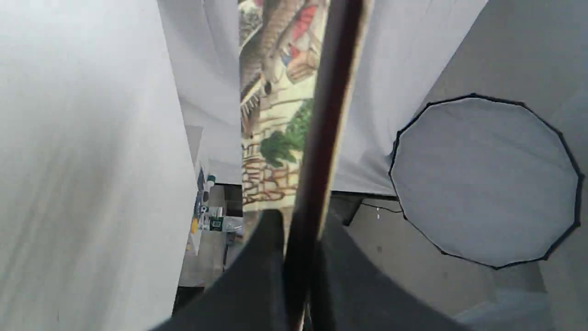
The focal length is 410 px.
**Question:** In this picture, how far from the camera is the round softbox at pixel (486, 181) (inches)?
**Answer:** 76.3 inches

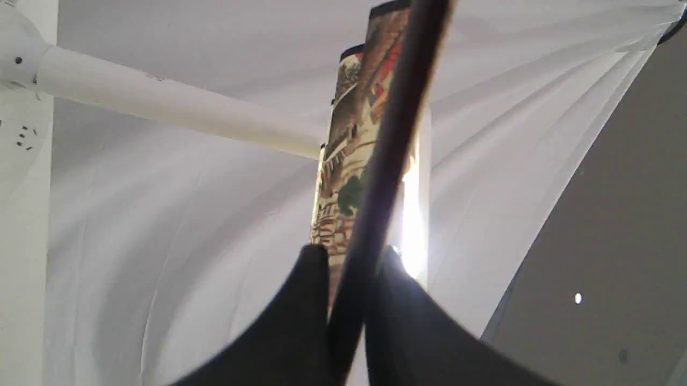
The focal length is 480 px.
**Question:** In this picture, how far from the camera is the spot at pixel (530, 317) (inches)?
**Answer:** 66.9 inches

